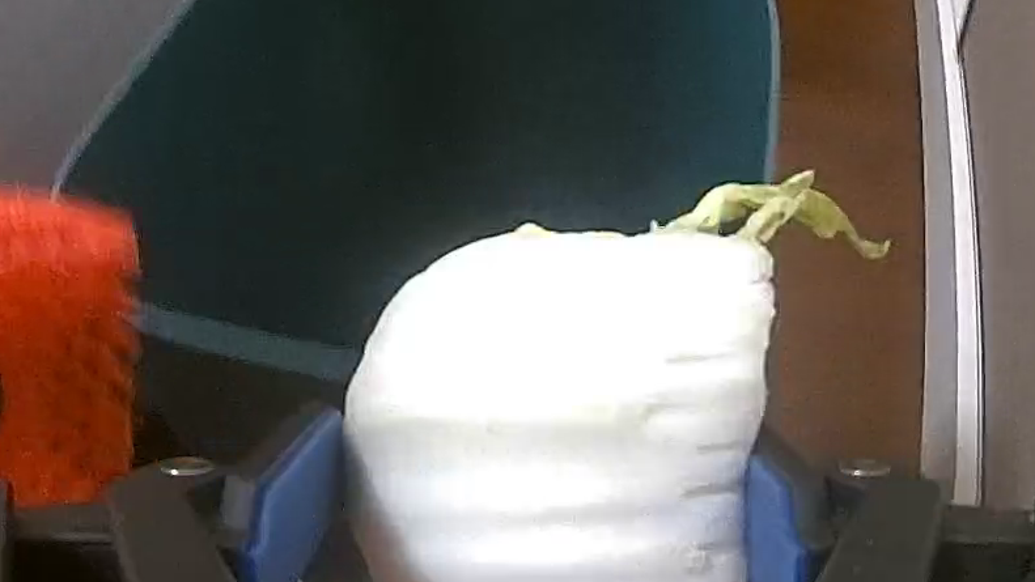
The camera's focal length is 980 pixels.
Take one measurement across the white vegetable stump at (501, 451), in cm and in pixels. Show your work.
True size ≈ 5.1 cm
Opposite edges: (350, 465), (758, 430)
Size in the image = sqrt((758 - 350)^2 + (465 - 430)^2) = 409 px
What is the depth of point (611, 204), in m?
0.47
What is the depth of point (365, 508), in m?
0.12
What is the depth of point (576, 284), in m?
0.12
